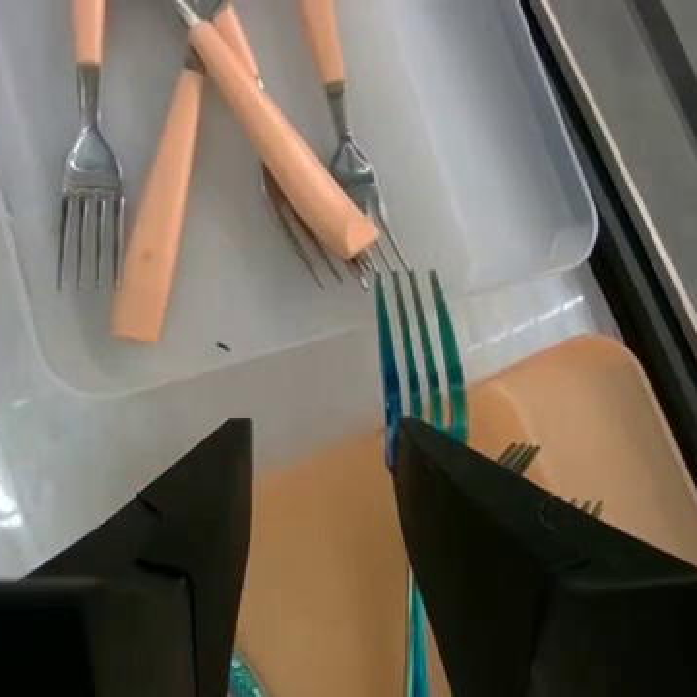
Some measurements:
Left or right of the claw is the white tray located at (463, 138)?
Right.
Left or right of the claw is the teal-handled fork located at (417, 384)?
Right.
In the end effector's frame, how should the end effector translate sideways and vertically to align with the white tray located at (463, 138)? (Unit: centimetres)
Right: 6.9 centimetres, then up: 4.5 centimetres.
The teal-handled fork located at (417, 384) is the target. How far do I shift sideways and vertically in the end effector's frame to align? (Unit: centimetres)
Right: 3.1 centimetres, then down: 2.1 centimetres.
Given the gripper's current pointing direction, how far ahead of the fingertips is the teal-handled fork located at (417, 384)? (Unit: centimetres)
7.9 centimetres.
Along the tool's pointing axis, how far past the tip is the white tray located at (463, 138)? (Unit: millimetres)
193 millimetres.
